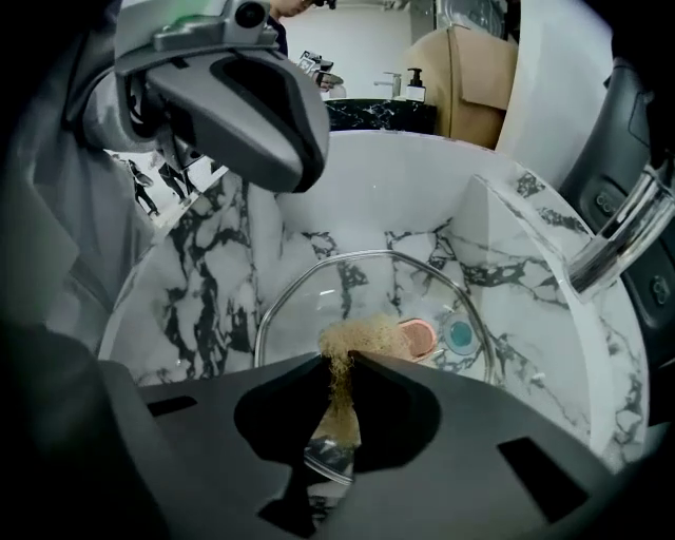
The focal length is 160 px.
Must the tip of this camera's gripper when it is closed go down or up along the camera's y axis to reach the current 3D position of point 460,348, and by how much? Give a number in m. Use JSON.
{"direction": "down", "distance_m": 0.049}

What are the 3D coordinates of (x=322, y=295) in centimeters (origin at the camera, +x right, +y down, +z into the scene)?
(-2.7, 3.3, 22.8)

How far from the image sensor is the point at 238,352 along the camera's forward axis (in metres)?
0.147

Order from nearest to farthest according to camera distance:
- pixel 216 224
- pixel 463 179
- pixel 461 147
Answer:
pixel 216 224, pixel 461 147, pixel 463 179

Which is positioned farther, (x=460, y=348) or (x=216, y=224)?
(x=460, y=348)

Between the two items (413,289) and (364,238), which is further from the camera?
(364,238)

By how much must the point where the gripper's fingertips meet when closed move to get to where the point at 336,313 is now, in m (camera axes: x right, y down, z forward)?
(0.002, 0.002, 0.106)

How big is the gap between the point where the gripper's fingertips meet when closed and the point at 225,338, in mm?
110

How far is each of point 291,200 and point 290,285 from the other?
5.51 inches

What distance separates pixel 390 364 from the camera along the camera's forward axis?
0.261 feet

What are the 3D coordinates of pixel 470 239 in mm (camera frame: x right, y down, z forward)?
(210, -54, 214)

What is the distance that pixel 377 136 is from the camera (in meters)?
0.162

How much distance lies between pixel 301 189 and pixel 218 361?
16.2 centimetres

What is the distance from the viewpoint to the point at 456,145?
0.501ft

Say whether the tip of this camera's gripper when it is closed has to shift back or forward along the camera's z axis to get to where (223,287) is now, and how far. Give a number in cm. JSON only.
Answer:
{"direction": "forward", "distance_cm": 2.8}

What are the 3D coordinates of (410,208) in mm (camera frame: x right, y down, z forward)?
(122, -114, 255)

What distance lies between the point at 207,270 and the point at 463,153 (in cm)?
33.8

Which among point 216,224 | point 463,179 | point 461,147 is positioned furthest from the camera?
point 463,179

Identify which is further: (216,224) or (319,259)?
(319,259)

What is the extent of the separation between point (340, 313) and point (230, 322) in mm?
133

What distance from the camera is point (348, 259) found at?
263 mm

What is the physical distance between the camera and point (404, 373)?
2.53 inches

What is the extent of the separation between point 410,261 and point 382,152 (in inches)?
6.80

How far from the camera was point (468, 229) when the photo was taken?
216 millimetres

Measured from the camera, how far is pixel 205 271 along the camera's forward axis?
0.371 ft

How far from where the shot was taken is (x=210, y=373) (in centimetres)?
10.3

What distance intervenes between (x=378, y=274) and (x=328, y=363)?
0.171 meters
